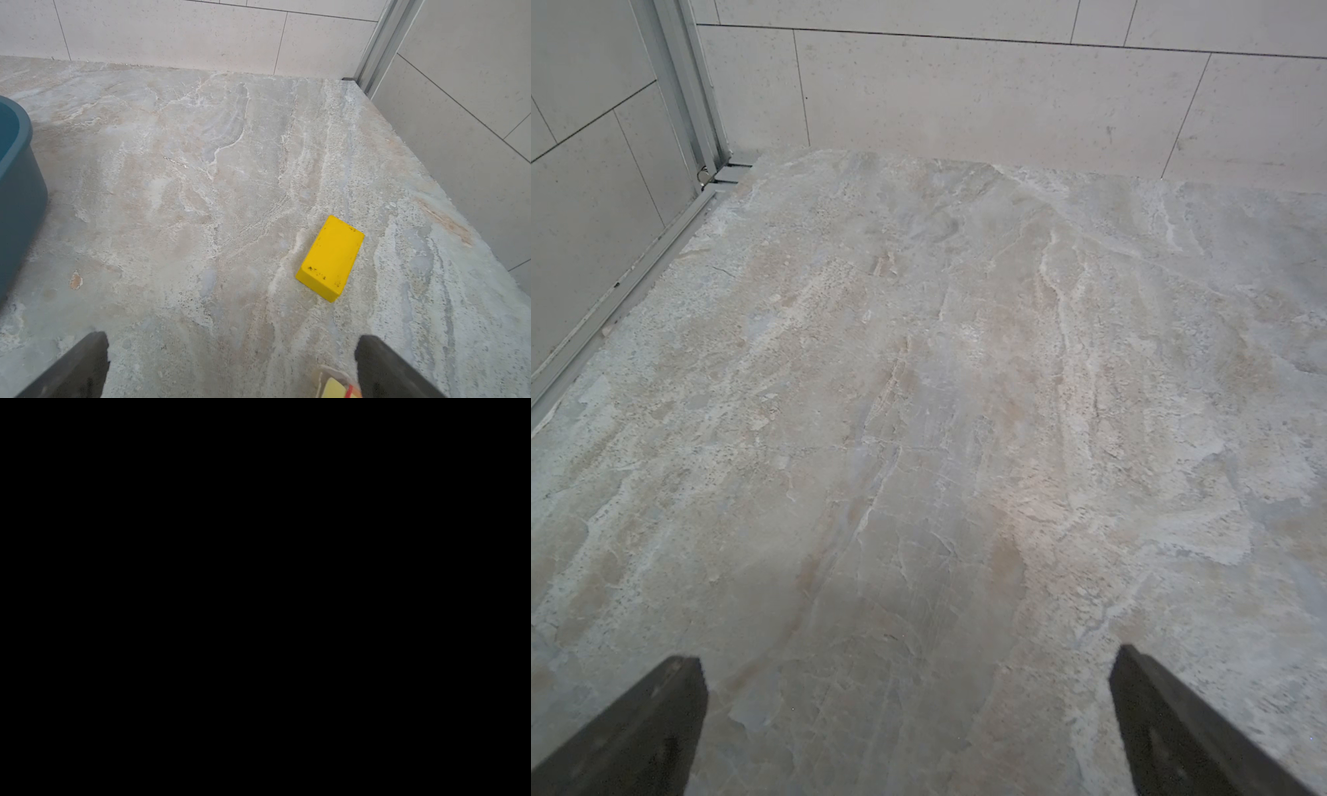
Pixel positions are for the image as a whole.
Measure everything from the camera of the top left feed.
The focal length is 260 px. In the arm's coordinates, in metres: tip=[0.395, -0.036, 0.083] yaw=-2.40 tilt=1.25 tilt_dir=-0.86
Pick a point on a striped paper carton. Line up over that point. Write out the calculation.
Striped paper carton: at (336, 397)
Spot straight below the gripper: (220, 389)
Offset right in the picture ~ 0.060 m
Offset up in the picture ~ -0.005 m
Picture right, in the arm's axes = (cos(yaw), sin(yaw)) = (cos(-2.40), sin(-2.40)) = (-0.737, -0.675)
Picture up, in the arm's axes = (-sin(yaw), cos(yaw)) = (0.675, -0.737)
Move = offset right * picture right + offset up * picture up = 0.060 * (-0.737, -0.675) + (-0.005) * (0.675, -0.737) = (-0.048, -0.037) m
New position = tip + move = (0.395, -0.036) + (-0.048, -0.037) = (0.347, -0.073) m
Length of the move = sqrt((-0.048)**2 + (-0.037)**2) = 0.061 m
Lined up before the move (within 0.02 m)? 0.061 >= 0.02, so no
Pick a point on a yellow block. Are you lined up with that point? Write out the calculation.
Yellow block: at (330, 257)
Spot straight below the gripper: (220, 389)
Offset right in the picture ~ 0.078 m
Offset up in the picture ~ 0.075 m
Picture right, in the arm's axes = (cos(yaw), sin(yaw)) = (cos(-2.40), sin(-2.40)) = (-0.737, -0.675)
Picture up, in the arm's axes = (-sin(yaw), cos(yaw)) = (0.675, -0.737)
Move = offset right * picture right + offset up * picture up = 0.078 * (-0.737, -0.675) + 0.075 * (0.675, -0.737) = (-0.007, -0.108) m
New position = tip + move = (0.395, -0.036) + (-0.007, -0.108) = (0.388, -0.144) m
Length of the move = sqrt((-0.007)**2 + (-0.108)**2) = 0.108 m
Lined up (within 0.02 m)? 0.108 >= 0.02, so no
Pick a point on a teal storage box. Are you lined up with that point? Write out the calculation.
Teal storage box: at (2, 207)
Spot straight below the gripper: (220, 389)
Offset right in the picture ~ -0.125 m
Offset up in the picture ~ 0.064 m
Picture right, in the arm's axes = (cos(yaw), sin(yaw)) = (cos(-2.40), sin(-2.40)) = (-0.737, -0.675)
Picture up, in the arm's axes = (-sin(yaw), cos(yaw)) = (0.675, -0.737)
Move = offset right * picture right + offset up * picture up = -0.125 * (-0.737, -0.675) + 0.064 * (0.675, -0.737) = (0.135, 0.037) m
New position = tip + move = (0.395, -0.036) + (0.135, 0.037) = (0.530, 0.001) m
Length of the move = sqrt(0.135**2 + 0.037**2) = 0.140 m
Lined up (within 0.02 m)? 0.140 >= 0.02, so no
